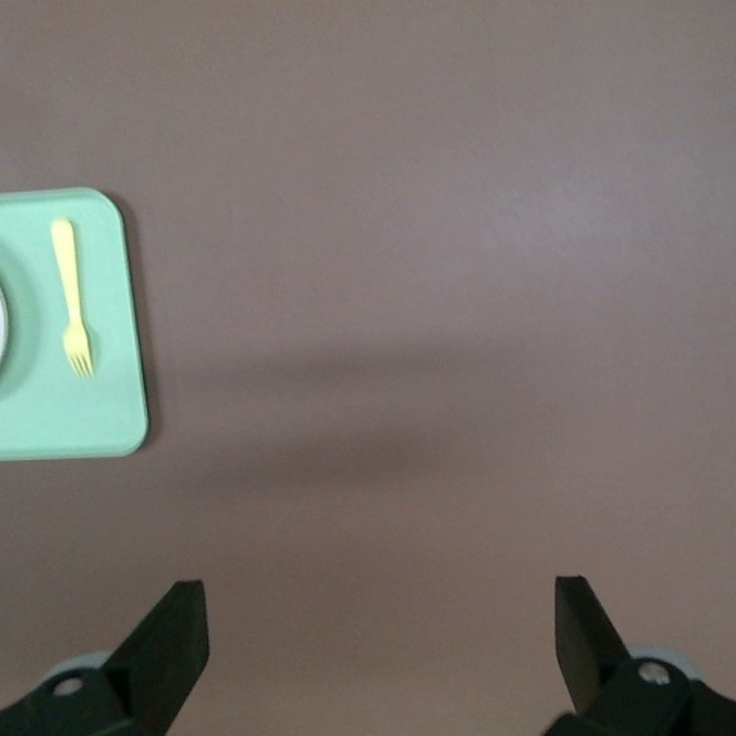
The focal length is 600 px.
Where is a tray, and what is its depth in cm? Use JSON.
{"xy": [37, 410], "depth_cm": 61.5}
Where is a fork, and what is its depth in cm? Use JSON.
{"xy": [65, 241], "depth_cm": 58.1}
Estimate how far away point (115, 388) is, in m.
0.605
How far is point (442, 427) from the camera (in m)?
0.592
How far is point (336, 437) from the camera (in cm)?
60.1
